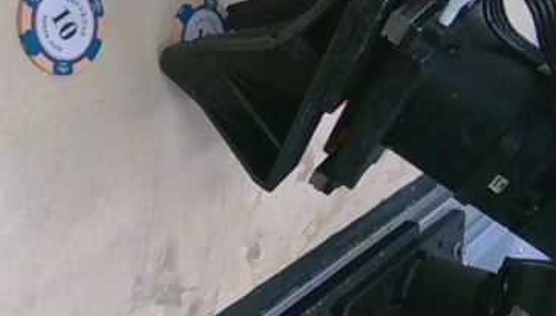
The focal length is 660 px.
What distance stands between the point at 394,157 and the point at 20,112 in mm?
326

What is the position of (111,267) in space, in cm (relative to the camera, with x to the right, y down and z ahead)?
(-7.8, 5.1, 29.7)

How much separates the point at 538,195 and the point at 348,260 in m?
0.259

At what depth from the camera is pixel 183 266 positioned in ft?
1.109

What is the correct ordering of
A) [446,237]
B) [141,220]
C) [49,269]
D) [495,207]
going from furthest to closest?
1. [446,237]
2. [141,220]
3. [49,269]
4. [495,207]

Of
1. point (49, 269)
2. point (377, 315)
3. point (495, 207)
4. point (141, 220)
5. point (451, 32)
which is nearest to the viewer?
point (451, 32)

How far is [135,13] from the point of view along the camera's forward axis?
0.285m

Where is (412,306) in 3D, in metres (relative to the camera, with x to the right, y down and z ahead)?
(0.101, 0.114, 0.520)

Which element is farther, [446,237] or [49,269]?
[446,237]

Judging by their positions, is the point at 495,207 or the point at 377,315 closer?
the point at 495,207

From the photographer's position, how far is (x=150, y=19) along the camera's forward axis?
0.294m

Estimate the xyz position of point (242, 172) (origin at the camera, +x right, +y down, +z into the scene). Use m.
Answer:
(-0.021, 0.008, 0.366)

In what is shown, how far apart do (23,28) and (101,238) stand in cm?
10.0

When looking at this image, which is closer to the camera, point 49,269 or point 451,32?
point 451,32

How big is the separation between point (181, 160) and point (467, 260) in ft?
1.378

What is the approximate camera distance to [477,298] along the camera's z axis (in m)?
0.497

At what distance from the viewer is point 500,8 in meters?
0.241

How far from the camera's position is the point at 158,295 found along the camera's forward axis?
32.7 cm

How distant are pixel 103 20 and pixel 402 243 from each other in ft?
1.127

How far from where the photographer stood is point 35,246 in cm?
25.9

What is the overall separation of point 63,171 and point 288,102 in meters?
0.096

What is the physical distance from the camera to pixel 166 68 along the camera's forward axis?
0.972ft

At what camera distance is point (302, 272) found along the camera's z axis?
436 millimetres
